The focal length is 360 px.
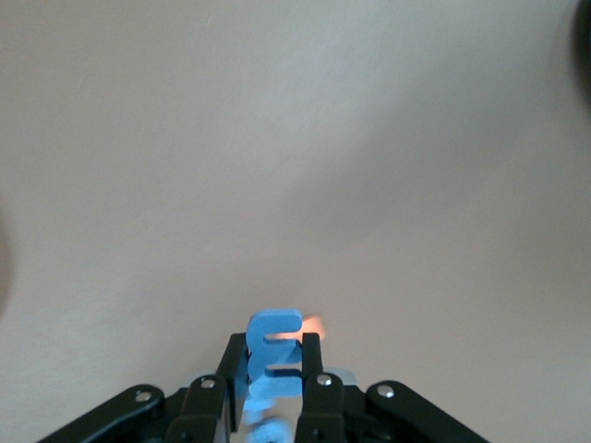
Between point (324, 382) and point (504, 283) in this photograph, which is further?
point (504, 283)

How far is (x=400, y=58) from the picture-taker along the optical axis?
0.300 meters

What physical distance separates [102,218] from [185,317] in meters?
0.101

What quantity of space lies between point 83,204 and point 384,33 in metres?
0.279

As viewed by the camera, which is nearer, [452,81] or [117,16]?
[117,16]

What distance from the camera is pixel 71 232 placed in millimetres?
274

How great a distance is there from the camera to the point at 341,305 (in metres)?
0.306

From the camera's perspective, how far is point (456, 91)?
30.8 cm

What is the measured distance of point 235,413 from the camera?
127mm

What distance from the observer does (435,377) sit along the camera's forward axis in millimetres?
321

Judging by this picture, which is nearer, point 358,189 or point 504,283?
point 358,189

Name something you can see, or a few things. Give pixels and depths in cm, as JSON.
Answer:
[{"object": "chunky mid-blue letter", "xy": [274, 344], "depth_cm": 14.5}]

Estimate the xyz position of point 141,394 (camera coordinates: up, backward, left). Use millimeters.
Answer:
(-52, -108, 47)

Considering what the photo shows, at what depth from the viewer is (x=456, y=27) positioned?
0.305 m

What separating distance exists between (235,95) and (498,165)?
0.776ft

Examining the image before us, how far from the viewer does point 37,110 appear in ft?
0.872

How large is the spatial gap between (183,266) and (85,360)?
0.351ft

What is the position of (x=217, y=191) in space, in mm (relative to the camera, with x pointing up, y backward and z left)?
(25, -287, 64)
